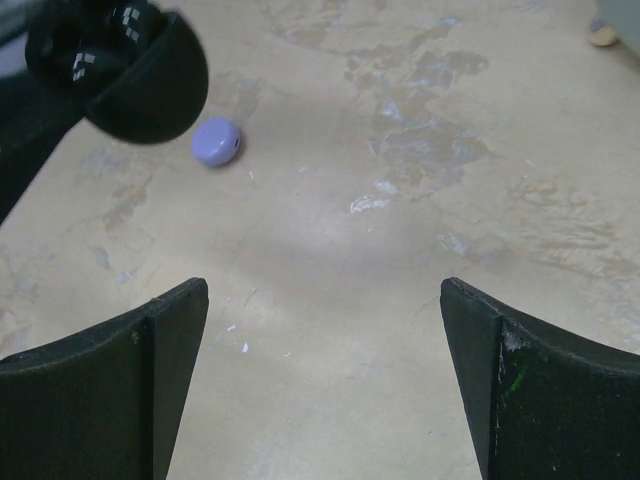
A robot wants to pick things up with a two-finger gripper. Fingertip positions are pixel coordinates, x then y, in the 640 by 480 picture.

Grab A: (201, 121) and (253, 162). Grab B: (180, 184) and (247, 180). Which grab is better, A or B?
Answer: A

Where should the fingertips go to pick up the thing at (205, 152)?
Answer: [[195, 172], [245, 120]]

